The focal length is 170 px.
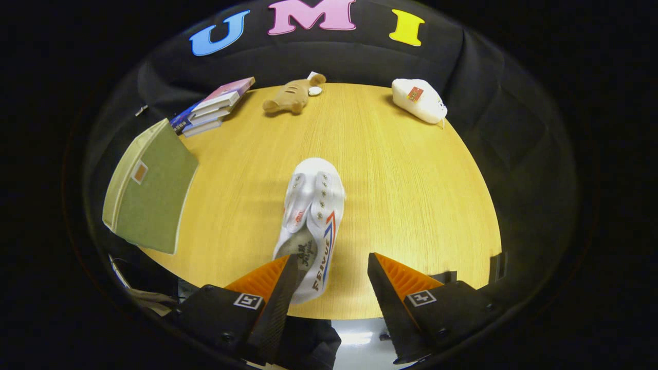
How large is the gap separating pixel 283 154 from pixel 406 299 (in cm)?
34.4

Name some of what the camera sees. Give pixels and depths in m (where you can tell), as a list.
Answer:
- white plush toy (419, 100): 0.337 m
- brown plush toy (293, 95): 0.385 m
- white shoe (312, 221): 0.185 m
- wooden table (411, 195): 0.280 m
- olive storage box (149, 187)

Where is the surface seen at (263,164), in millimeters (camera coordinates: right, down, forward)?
(-147, -64, 325)

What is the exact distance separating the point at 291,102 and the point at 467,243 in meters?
0.55

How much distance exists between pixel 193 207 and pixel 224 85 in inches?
22.08

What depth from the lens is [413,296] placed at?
6.6 centimetres

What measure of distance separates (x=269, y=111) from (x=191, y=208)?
0.34 meters

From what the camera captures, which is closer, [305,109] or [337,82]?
[305,109]

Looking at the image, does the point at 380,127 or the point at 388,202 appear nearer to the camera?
the point at 388,202

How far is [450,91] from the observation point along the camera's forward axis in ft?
1.83

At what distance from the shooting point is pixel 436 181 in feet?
0.97

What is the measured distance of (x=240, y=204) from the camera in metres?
0.28

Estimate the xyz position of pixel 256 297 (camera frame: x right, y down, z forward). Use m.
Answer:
(-0.042, 0.066, 0.067)

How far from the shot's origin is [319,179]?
0.23 meters

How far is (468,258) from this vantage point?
0.689 ft

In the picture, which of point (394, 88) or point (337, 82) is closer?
point (394, 88)

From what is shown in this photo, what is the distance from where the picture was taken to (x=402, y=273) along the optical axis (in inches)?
3.98

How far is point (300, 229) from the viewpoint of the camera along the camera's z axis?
0.19 metres
